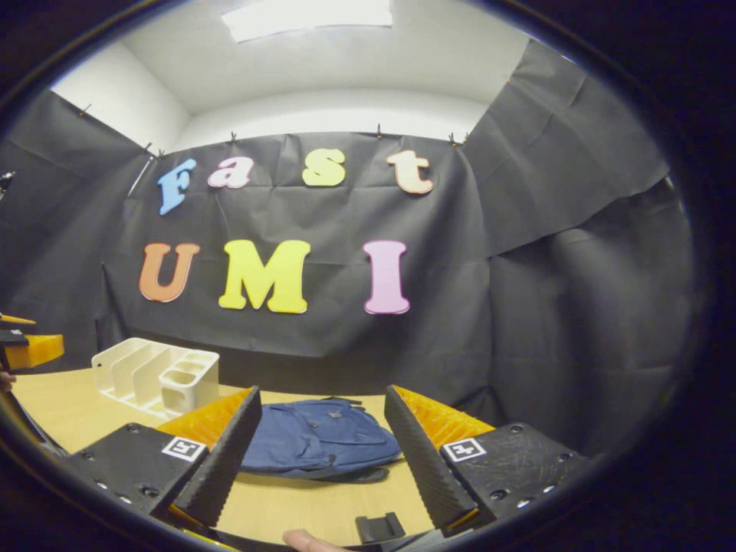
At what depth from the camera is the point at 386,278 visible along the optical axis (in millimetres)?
883

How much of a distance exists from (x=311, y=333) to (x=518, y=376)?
0.739 m

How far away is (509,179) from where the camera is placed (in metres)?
0.778

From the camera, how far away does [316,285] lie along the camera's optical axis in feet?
2.885

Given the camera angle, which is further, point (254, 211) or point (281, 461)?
point (254, 211)

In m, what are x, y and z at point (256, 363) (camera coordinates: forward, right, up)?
(0.770, -0.383, -0.344)

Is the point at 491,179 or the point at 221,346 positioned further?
the point at 491,179

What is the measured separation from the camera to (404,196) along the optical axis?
100.9cm

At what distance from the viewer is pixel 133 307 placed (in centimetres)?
75.7

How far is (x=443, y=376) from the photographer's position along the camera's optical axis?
82.1cm

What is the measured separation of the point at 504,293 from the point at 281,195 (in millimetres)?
985

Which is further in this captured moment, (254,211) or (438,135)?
(438,135)

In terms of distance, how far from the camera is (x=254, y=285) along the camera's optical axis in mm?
862

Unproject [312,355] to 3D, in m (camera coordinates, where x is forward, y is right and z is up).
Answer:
(0.805, -0.183, -0.306)

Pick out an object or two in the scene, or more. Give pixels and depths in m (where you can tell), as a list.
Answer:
- small black clip [378, 527]
- schoolbag [317, 437]: 0.408 m
- bookshelf [156, 376]

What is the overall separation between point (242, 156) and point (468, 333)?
1398 millimetres

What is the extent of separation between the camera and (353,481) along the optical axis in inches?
12.51

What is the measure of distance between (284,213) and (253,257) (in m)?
0.247
